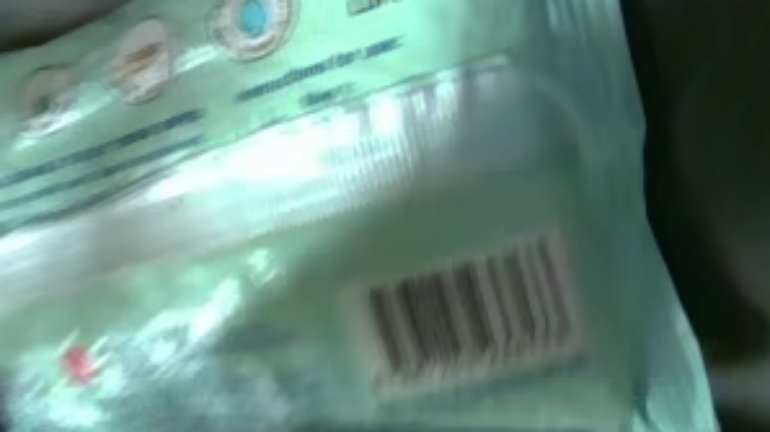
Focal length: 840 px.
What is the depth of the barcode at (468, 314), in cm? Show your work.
Actual size ≈ 1.6 cm
Edges: (455, 263), (485, 375)
Size in pixels = √((485 − 455)² + (375 − 263)²) = 116 px
Distance from the camera = focal length × actual size ÷ size in pixels = 840 × 1.6 ÷ 116 = 11.6 cm
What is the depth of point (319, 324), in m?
0.120
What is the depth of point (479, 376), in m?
0.117
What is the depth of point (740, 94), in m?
0.112
